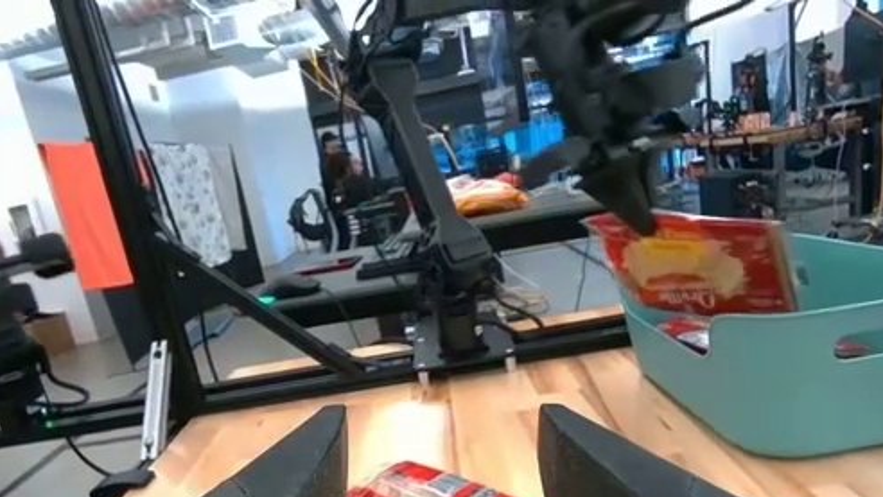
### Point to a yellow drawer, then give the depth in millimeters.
Not in view.

